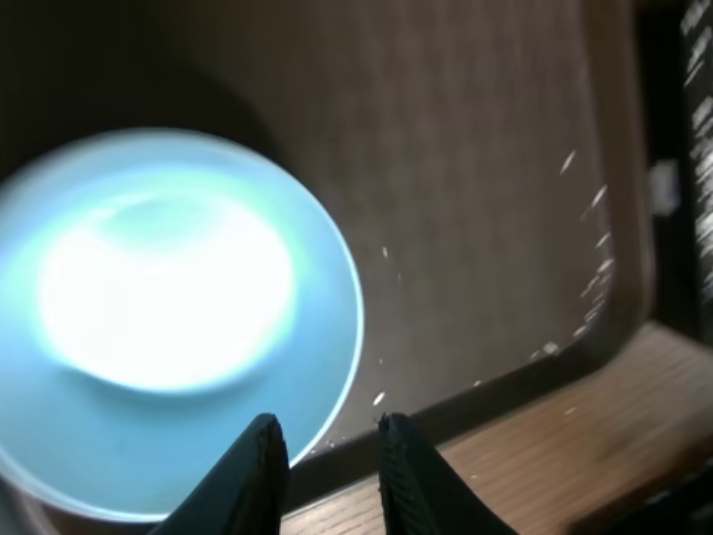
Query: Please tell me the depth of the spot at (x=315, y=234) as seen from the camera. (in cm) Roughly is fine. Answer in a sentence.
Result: I'd say 17 centimeters.
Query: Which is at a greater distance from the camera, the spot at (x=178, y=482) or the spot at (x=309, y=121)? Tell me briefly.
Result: Farther: the spot at (x=309, y=121)
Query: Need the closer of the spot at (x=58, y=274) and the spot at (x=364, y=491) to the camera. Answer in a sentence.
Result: The closer one is the spot at (x=58, y=274).
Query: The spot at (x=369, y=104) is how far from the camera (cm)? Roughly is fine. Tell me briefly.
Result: Close to 20 centimeters.
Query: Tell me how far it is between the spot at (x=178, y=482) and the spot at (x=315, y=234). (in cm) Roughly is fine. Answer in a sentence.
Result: They're about 10 centimeters apart.
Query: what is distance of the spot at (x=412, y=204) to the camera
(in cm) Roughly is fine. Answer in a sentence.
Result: I'd say 21 centimeters.
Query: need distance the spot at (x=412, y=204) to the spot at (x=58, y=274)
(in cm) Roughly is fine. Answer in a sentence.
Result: My estimate is 14 centimeters.
